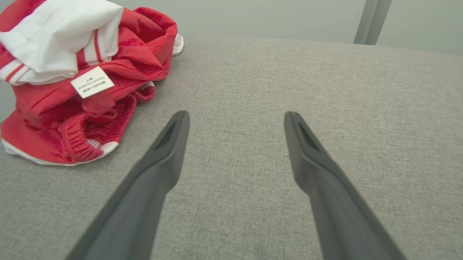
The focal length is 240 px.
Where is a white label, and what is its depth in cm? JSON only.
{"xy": [93, 82], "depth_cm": 19.1}
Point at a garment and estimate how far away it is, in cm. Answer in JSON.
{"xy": [63, 32], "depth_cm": 18.6}
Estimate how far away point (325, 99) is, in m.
0.263
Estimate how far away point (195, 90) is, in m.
0.282
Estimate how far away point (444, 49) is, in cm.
67.0
